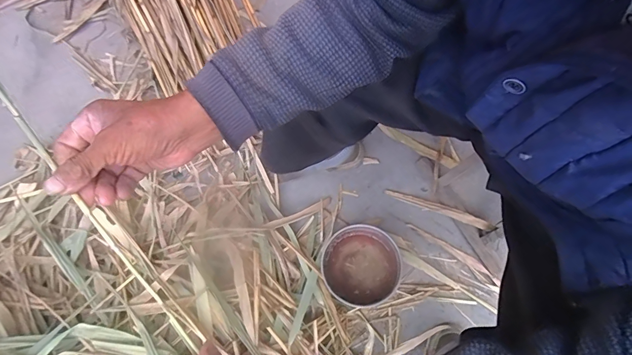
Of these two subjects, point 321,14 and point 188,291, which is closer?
point 321,14

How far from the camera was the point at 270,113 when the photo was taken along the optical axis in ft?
1.132

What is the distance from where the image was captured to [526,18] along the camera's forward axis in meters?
0.222

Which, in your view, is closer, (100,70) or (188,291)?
(188,291)

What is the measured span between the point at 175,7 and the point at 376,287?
26.52 inches

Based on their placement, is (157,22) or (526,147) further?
(157,22)

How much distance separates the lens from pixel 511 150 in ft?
0.918

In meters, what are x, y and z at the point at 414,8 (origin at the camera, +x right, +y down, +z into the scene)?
(0.089, -0.152, 0.326)

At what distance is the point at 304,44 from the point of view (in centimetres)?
33.6

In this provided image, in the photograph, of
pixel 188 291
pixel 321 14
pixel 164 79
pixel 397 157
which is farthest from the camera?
pixel 397 157

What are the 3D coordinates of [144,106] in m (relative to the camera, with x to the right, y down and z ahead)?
(-0.146, -0.060, 0.309)

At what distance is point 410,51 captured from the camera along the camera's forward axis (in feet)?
1.254

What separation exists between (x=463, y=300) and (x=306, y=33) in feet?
2.188

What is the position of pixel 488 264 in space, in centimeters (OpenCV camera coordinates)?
(37.4, 19.0, 78.4)

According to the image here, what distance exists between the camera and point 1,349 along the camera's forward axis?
1.891 feet

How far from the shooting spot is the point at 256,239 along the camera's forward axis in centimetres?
76.5

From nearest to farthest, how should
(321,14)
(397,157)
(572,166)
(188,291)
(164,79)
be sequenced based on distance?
(572,166), (321,14), (188,291), (164,79), (397,157)

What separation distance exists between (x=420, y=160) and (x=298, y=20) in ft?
1.961

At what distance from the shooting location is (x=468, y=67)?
30.8cm

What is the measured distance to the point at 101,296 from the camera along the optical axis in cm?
68.4

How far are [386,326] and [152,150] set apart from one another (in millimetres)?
618

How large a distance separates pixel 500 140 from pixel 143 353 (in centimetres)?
62.7
